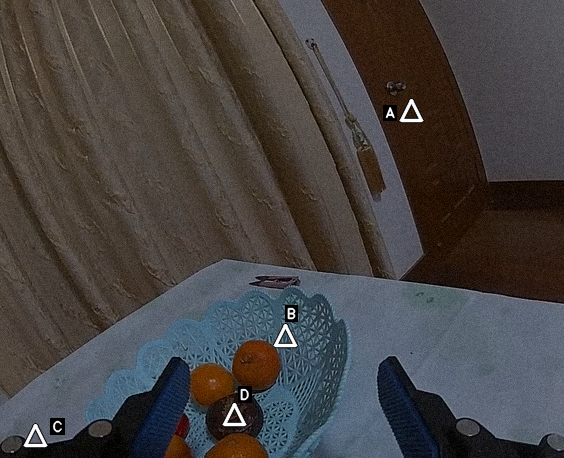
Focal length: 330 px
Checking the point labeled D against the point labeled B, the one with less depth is the point labeled D.
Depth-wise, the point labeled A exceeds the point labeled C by 122 centimetres.
